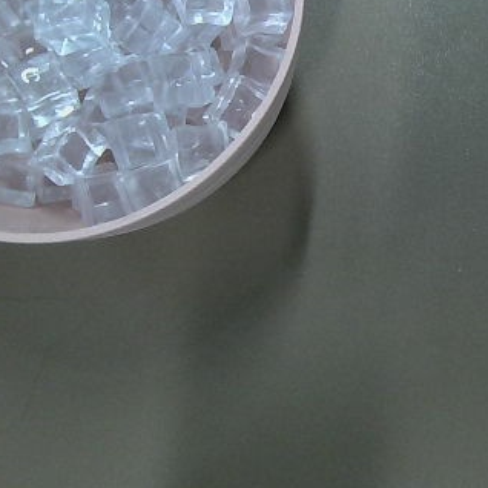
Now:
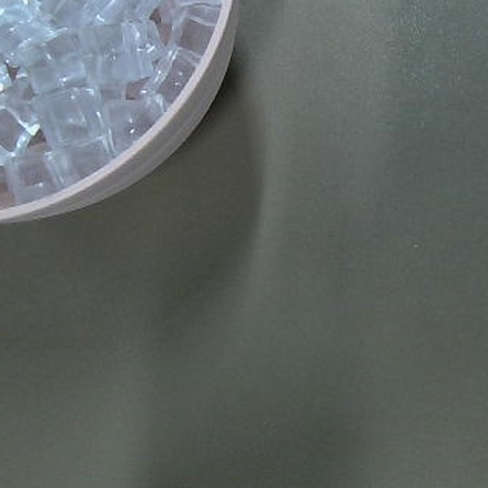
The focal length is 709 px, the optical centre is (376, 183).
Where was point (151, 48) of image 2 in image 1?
[212, 74]
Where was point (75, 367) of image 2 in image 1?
[130, 378]
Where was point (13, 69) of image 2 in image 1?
[81, 92]
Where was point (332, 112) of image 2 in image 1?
[380, 138]
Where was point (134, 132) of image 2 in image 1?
[198, 156]
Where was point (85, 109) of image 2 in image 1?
[152, 133]
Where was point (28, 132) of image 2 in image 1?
[94, 153]
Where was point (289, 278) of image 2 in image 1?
[336, 297]
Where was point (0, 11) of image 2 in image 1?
[74, 38]
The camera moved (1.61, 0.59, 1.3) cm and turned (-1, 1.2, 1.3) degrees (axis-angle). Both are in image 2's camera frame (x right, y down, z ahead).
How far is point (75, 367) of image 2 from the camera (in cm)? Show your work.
Same point in image 1: (130, 378)
Lens distortion: small
Corrected for the turn = (130, 378) rotated by (1, -1.2, -1.3) degrees = (119, 372)
Disparity in x = 119 − 75 = 44 px
Pixels from centre = 119 − 376 = -257 px
Depth = (focal length × move right − pixels from centre × move ahead) / disparity = (709 × 1.61 − (-257) × 1.3) / 44 = (1141.49 − (-334.1)) / 44 = 1475.59 / 44 = 33.5 cm
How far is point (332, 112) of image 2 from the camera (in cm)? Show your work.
Same point in image 1: (380, 138)
Lens distortion: small
Corrected for the turn = (380, 138) rotated by (1, -1.2, -1.3) degrees = (364, 126)
Disparity in x = 364 − 332 = 32 px
Pixels from centre = 364 − 376 = -12 px
Depth = (focal length × move right − pixels from centre × move ahead) / disparity = (709 × 1.61 − (-12) × 1.3) / 32 = (1141.49 − (-15.6)) / 32 = 1157.09 / 32 = 36.2 cm
